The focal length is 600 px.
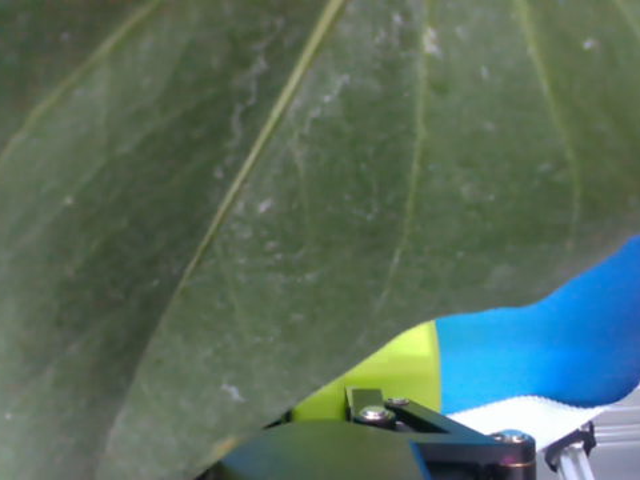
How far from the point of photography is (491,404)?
718 mm

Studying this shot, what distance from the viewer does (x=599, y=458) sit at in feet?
2.61

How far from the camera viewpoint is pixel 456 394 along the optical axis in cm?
70.1

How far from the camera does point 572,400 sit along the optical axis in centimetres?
71.4

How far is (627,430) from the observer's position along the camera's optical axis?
76.3 centimetres

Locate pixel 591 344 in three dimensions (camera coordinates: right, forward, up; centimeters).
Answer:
(29.4, 65.3, -11.3)

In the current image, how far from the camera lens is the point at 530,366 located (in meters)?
0.67

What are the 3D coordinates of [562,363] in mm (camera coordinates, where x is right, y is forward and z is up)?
(270, 671, -137)

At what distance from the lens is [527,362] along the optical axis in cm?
66.9

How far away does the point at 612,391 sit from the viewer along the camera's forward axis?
705 mm

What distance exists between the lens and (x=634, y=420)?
0.75 m
